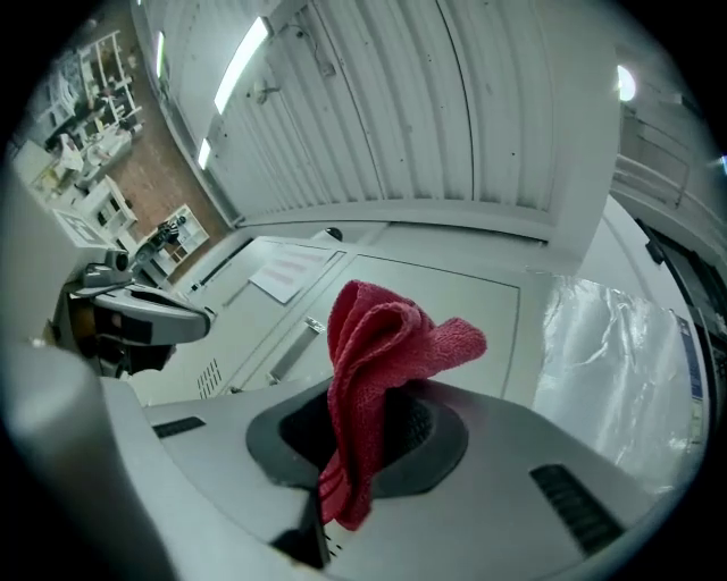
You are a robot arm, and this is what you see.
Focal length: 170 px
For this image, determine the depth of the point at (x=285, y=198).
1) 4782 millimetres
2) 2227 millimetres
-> 2)
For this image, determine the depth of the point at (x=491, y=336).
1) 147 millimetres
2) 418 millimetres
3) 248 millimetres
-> 1)
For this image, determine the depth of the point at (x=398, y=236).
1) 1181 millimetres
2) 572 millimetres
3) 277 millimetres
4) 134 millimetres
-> 1)
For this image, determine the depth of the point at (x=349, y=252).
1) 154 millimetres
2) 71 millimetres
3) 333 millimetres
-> 3)
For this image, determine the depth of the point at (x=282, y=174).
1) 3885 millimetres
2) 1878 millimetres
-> 2)
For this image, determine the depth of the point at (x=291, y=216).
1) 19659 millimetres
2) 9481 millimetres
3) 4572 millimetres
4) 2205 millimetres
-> 4)
